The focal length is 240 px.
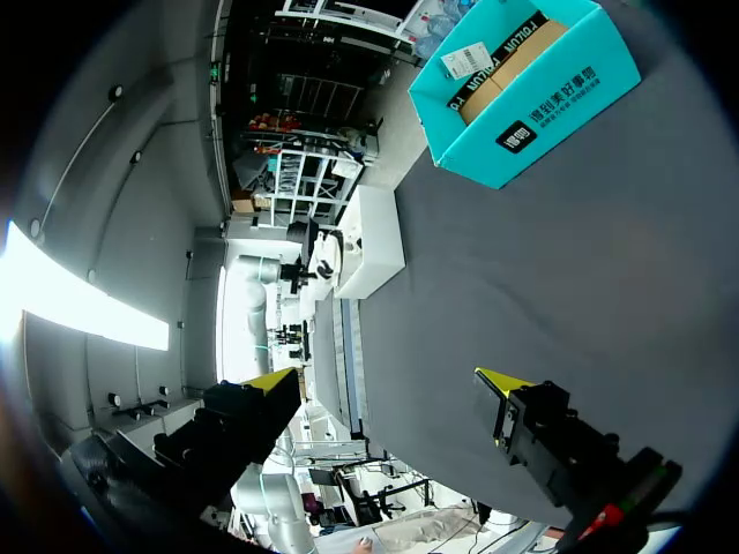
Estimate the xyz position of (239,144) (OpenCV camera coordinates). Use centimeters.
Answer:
(-227.6, -215.0, 277.8)

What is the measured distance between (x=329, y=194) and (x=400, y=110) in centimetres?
228.4

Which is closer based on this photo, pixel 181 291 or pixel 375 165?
pixel 375 165

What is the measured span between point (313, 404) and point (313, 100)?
6.40m

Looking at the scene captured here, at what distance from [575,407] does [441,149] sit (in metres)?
0.48

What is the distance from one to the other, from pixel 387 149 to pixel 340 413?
3050 mm

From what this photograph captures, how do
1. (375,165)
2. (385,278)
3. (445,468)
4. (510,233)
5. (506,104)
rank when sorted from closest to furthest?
(506,104) < (510,233) < (445,468) < (385,278) < (375,165)

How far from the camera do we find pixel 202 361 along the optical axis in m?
3.65

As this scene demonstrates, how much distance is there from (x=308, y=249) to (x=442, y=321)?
10.950ft

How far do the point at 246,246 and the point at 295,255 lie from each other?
3.864ft

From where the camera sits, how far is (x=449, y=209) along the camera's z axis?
566mm

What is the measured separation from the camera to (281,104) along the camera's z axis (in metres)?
4.02

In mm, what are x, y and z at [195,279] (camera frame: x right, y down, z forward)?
(-4072, -88, 3988)

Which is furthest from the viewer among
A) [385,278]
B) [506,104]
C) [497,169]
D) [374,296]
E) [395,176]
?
[395,176]

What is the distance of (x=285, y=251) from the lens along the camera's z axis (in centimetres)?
505.1

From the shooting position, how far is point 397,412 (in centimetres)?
76.4

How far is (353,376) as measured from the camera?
1384mm

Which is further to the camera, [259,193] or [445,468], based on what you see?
[259,193]

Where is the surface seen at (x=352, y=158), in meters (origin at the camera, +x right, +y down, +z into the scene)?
(-0.511, -1.865, 3.245)

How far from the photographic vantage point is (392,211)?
81.2cm

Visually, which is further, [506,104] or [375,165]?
[375,165]

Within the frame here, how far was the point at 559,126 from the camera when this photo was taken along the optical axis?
0.24 m

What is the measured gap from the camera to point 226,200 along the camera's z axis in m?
4.18
